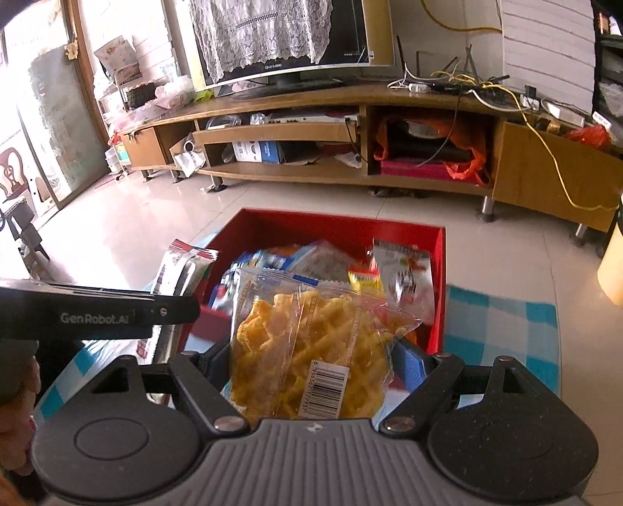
Operator: Depth-wise, which is further back, pixel (271, 161) or pixel (407, 156)?
Robot: pixel (271, 161)
Operator: Work out how far pixel (415, 218) is from pixel (305, 410). Answer in cm.
Robot: 86.9 centimeters
Operator: From the camera, how far is pixel (415, 218) in cm?
Robot: 88.0 centimeters
Operator: distance camera pixel (543, 157)
Answer in cm.
Robot: 53.2 centimeters
Operator: At what distance from the camera does pixel (516, 366) appear in cm?
Robot: 7.4 centimeters
Operator: What's the distance to pixel (305, 410) from the camera position in cm?
Robot: 10.6 centimeters
Operator: How far from the camera would you say pixel (141, 432) is in cm?
Robot: 4.7 centimeters
Operator: Taking depth into account, what's the distance between pixel (516, 366) and pixel (141, 432) in cm?
Robot: 10.5 centimeters
